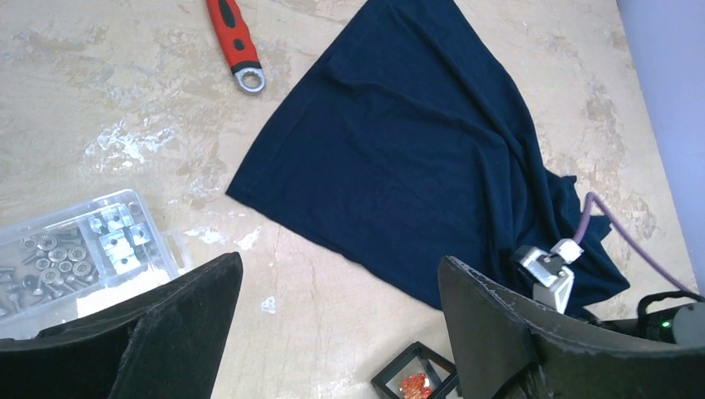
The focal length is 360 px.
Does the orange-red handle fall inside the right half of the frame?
no

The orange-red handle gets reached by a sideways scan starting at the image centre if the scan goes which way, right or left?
left

